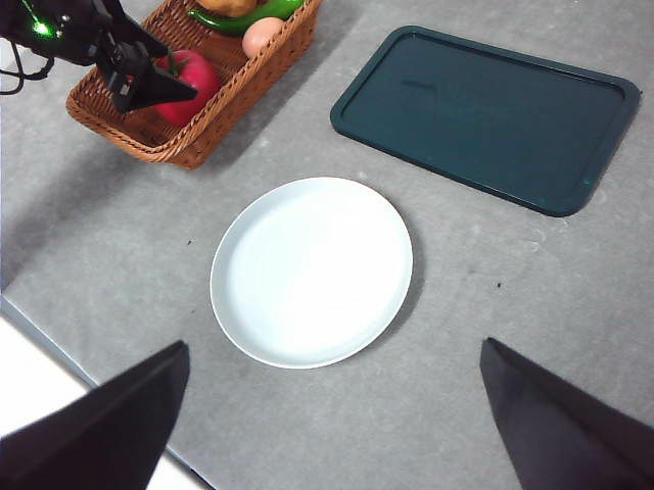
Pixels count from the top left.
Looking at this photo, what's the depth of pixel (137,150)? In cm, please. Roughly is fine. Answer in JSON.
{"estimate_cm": 46}
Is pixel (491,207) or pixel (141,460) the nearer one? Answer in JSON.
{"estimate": "pixel (141,460)"}
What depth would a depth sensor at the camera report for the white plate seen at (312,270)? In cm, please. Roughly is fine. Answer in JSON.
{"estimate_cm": 42}
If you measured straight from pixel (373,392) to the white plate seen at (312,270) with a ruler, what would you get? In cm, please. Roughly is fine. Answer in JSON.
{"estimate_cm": 12}
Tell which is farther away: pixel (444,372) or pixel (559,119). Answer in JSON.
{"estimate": "pixel (559,119)"}
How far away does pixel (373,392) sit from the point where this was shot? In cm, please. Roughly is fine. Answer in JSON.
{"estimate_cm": 36}
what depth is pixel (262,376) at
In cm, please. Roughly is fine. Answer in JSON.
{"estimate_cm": 39}
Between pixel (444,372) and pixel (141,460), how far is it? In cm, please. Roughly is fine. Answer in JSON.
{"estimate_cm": 29}
